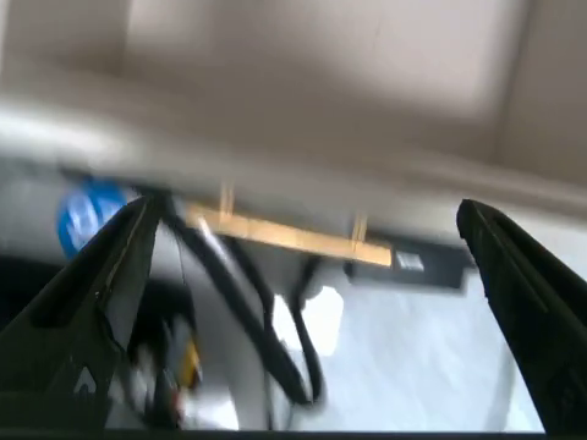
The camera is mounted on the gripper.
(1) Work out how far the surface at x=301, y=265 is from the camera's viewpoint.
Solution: The z-distance from the camera to the surface at x=301, y=265 is 735 millimeters.
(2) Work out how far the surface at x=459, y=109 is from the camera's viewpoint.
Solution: The z-distance from the camera to the surface at x=459, y=109 is 349 millimeters.
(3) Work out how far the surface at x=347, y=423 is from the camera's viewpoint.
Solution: The z-distance from the camera to the surface at x=347, y=423 is 798 millimeters.
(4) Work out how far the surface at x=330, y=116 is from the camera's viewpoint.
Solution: The z-distance from the camera to the surface at x=330, y=116 is 346 millimeters.
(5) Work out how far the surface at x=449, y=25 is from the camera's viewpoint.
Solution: The z-distance from the camera to the surface at x=449, y=25 is 345 millimeters.
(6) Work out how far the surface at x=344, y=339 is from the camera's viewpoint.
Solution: The z-distance from the camera to the surface at x=344, y=339 is 758 millimeters.
